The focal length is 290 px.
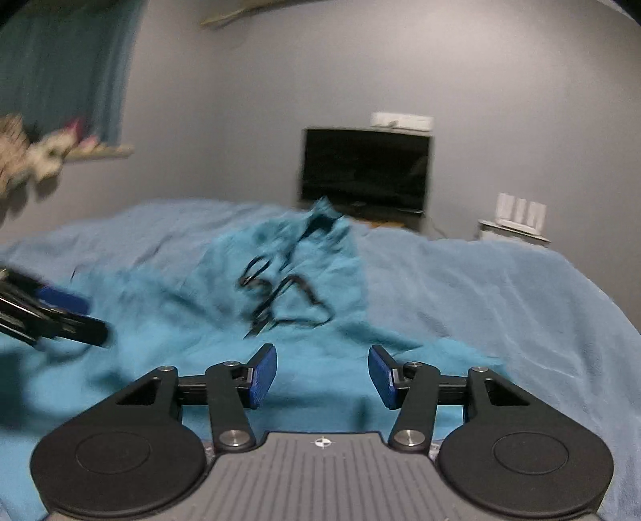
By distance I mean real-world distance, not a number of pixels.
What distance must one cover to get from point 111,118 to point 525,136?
9.050 feet

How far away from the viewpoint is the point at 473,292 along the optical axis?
502 millimetres

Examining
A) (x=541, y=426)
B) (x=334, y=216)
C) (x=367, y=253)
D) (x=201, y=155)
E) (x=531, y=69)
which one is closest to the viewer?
(x=541, y=426)

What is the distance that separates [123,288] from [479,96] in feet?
6.664

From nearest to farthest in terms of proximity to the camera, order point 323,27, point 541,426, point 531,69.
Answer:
point 541,426 < point 531,69 < point 323,27

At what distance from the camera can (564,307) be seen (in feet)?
1.317

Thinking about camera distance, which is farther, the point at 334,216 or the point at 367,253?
the point at 367,253

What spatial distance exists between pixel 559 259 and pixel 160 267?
2.725 feet

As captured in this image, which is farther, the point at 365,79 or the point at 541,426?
the point at 365,79

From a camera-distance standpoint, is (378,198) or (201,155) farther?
(201,155)

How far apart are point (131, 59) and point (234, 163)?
4.263 ft

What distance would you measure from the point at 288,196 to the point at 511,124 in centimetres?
163.9

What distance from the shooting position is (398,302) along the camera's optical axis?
0.473 metres

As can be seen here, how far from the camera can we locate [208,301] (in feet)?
1.296

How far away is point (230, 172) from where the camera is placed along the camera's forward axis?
229.1 centimetres

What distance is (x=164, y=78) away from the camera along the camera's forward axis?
1.751m

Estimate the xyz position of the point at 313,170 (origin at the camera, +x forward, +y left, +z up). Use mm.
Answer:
(1856, 70, 717)

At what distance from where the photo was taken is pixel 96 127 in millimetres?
1398

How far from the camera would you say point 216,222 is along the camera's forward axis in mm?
835

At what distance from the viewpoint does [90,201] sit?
4.989 ft

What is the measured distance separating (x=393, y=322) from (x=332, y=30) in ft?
7.544

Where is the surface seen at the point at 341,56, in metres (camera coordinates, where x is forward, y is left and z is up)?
(1.702, -0.129, 1.607)

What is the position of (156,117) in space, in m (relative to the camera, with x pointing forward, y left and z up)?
(1.831, 1.321, 1.285)
